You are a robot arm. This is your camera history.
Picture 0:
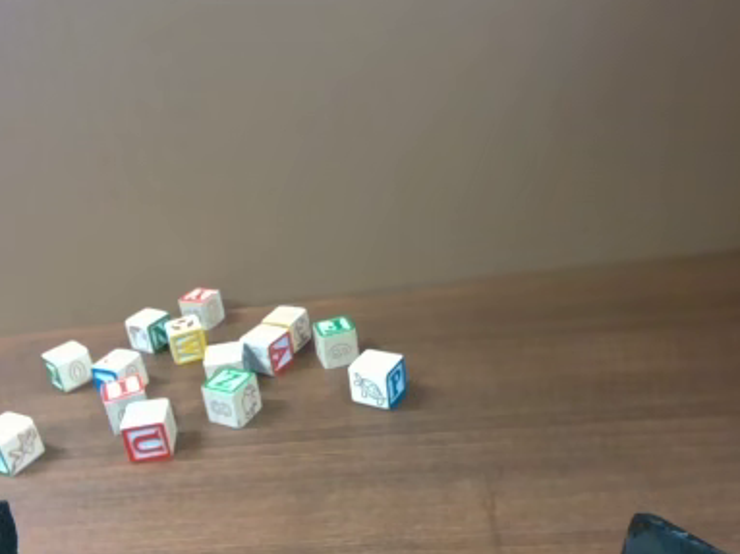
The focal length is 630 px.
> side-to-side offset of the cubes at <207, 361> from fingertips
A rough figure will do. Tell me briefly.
Probably 9cm left.
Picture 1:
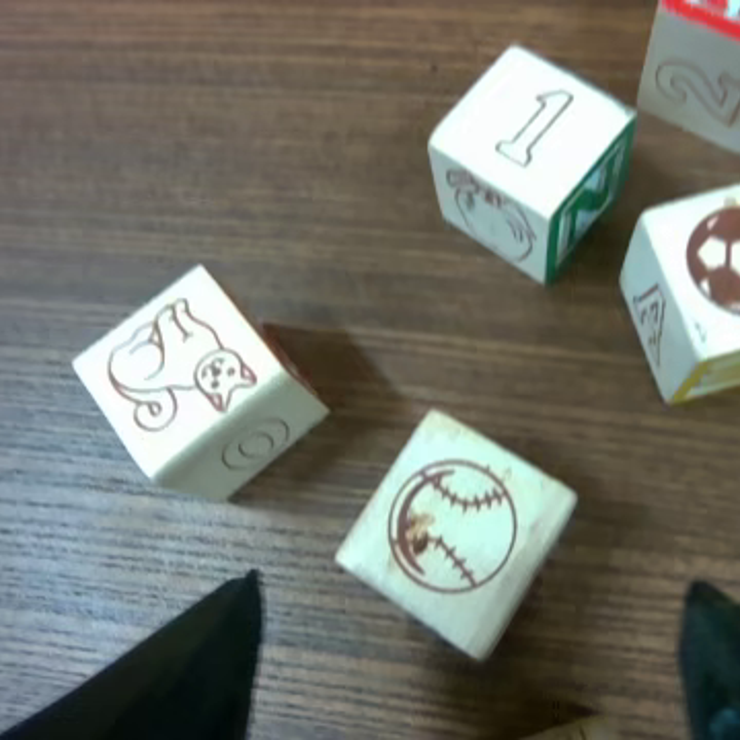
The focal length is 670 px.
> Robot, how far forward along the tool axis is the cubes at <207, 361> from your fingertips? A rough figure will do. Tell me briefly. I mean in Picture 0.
36cm from the fingertips.
